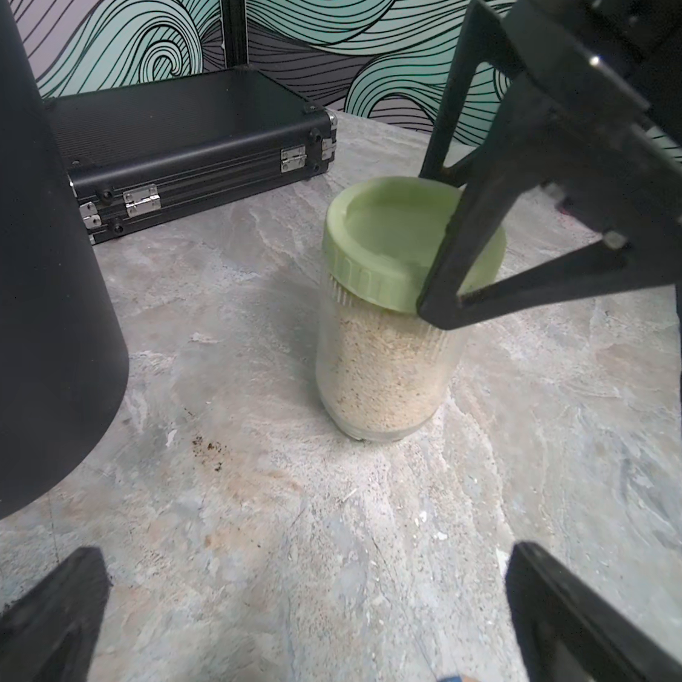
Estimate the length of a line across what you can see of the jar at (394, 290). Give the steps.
Real span ≈ 13.6 cm
Opposite edges: (386, 440), (401, 177)
Span in the image = √((401 - 386)² + (440 - 177)²) = 263 px
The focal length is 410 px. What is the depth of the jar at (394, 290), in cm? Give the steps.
Distance from the camera = focal length · real span / span in the image = 410 · 13.6 / 263 = 21.2 cm
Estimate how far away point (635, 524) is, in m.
0.234
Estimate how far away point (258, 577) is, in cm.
21.0
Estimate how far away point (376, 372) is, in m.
0.203
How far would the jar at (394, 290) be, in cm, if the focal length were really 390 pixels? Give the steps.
Distance from the camera = focal length · real span / span in the image = 390 · 13.6 / 263 = 20.2 cm
